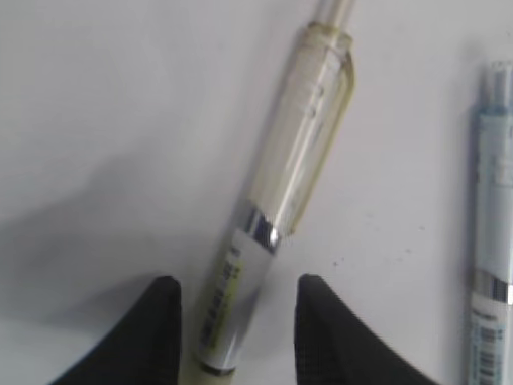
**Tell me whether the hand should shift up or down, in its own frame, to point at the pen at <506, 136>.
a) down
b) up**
b) up

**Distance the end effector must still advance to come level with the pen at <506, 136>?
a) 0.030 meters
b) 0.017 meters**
b) 0.017 meters

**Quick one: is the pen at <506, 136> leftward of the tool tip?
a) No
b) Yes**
a) No

